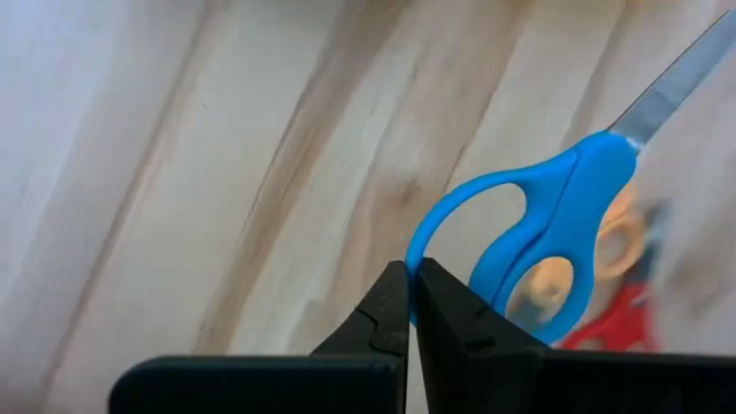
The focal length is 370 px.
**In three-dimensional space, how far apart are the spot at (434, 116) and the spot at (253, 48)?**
9.5cm

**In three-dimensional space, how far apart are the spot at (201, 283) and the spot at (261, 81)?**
10.6cm

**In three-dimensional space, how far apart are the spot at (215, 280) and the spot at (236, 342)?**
3.5cm

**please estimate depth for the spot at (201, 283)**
18.9cm

